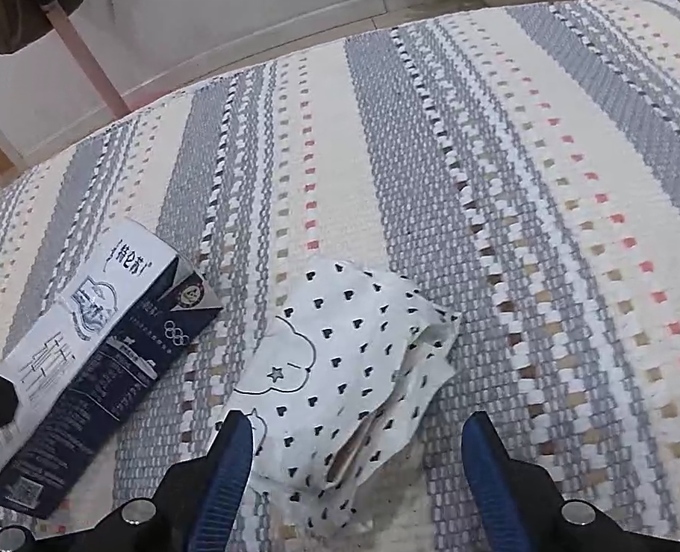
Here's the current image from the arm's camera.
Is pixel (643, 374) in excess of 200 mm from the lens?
Nope.
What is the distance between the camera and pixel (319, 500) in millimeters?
118 mm.
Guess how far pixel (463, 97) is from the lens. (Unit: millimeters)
229 mm.
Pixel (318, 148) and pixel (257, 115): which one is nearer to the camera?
Pixel (318, 148).
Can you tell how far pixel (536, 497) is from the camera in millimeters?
76 mm.
